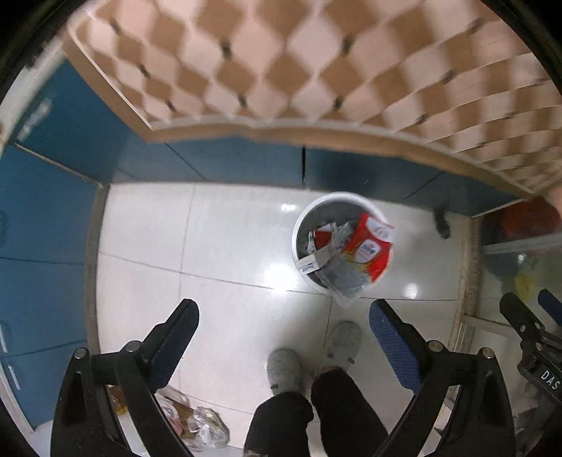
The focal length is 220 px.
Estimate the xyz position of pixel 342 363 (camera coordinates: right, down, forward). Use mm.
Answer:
(215, 432, 643)

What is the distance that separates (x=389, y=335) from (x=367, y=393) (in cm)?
88.1

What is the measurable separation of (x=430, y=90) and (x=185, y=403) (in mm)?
1272

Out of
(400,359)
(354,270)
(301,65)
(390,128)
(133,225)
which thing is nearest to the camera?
(400,359)

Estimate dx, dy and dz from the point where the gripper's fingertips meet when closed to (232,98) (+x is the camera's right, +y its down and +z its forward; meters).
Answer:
(-0.061, -0.212, 0.094)

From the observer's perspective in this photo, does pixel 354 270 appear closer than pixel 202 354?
Yes

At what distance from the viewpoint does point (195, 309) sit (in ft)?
0.353

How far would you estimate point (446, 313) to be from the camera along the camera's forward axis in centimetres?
68.2

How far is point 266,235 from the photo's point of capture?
0.781m

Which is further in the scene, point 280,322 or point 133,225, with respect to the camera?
point 133,225

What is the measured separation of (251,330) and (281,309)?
0.142 metres

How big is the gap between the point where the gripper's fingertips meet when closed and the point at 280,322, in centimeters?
66.7

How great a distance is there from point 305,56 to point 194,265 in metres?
0.790

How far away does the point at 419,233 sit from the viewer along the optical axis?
0.727m

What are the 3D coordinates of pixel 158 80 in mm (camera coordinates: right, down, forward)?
(-155, -201, 182)

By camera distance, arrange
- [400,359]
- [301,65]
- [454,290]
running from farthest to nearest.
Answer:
[454,290] → [301,65] → [400,359]

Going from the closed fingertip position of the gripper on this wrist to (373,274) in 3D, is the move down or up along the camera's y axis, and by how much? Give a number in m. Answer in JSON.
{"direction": "down", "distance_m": 0.040}

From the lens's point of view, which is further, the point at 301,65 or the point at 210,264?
the point at 210,264

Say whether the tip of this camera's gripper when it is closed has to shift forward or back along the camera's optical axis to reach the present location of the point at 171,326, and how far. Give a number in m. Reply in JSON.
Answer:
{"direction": "back", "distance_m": 0.045}

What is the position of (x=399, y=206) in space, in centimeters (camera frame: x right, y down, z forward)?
(45.9, -12.9, 74.4)

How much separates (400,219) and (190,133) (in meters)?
0.755

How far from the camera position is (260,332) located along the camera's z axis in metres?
0.744

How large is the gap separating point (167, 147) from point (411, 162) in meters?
0.575

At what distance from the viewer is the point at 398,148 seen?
0.279 meters

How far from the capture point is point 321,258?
0.498 m

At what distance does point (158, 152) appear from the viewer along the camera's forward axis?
0.480 metres

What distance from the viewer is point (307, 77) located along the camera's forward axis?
0.184 metres
